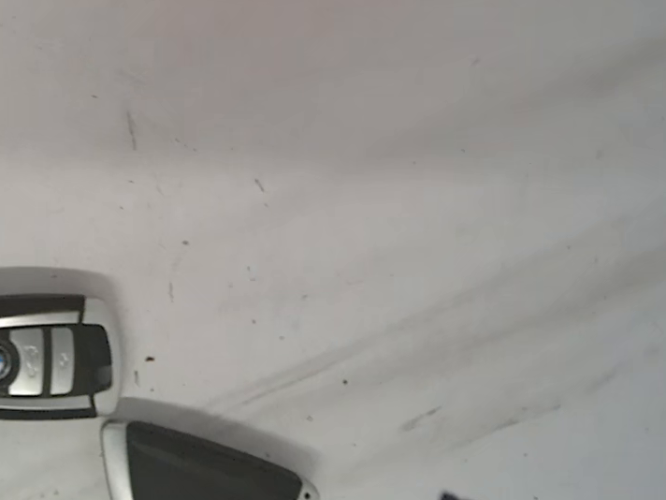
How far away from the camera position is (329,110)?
0.25 meters

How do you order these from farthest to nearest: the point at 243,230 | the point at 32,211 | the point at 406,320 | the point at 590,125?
the point at 590,125 > the point at 406,320 > the point at 243,230 > the point at 32,211

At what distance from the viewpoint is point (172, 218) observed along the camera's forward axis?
0.23 metres

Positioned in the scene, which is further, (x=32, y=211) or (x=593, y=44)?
(x=593, y=44)

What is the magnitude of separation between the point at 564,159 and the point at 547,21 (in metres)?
0.05

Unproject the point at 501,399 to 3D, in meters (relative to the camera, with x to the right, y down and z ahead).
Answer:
(0.057, 0.050, 0.274)

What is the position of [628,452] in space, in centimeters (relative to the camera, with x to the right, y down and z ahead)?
(10.2, 6.8, 29.1)

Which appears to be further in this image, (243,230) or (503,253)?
(503,253)

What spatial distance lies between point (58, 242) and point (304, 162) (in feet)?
0.32

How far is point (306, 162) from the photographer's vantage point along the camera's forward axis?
0.25 meters

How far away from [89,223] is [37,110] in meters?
0.04

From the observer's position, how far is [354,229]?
0.836 ft

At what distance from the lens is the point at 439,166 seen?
0.27 meters

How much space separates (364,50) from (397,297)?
0.295 ft

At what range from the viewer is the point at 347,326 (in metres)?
0.25

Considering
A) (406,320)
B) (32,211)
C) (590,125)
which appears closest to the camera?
(32,211)

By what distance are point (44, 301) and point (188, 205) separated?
63 millimetres

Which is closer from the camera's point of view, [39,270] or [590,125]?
[39,270]

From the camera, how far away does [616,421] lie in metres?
0.29

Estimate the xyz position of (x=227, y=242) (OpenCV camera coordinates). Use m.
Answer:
(-0.040, -0.002, 0.238)

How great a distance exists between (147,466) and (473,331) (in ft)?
0.43

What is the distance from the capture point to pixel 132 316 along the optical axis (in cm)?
22.6

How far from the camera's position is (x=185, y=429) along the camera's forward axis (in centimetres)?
23.2
